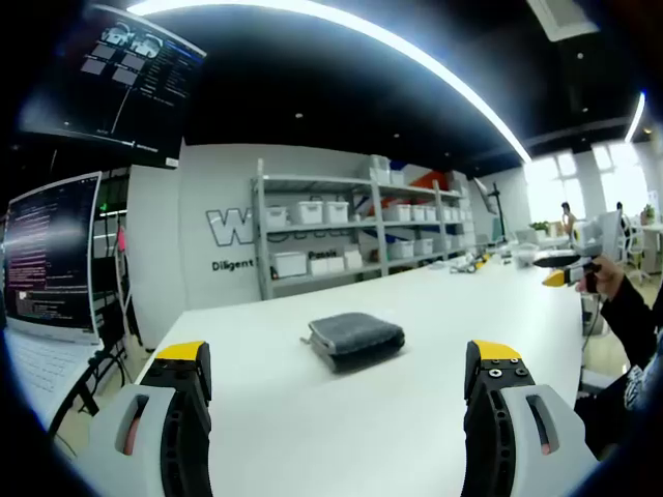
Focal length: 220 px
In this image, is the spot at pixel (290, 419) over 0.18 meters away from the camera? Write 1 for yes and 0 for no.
1
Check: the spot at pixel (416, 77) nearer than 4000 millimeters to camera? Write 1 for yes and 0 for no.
1
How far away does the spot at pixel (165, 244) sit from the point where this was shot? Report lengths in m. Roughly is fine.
It's 2.00 meters away.
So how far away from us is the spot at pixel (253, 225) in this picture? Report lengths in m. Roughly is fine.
2.56 meters or so.
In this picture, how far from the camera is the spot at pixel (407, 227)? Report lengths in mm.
The depth is 3669 millimeters.
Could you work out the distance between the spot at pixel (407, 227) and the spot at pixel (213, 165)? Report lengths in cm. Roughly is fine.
It's about 316 centimeters.
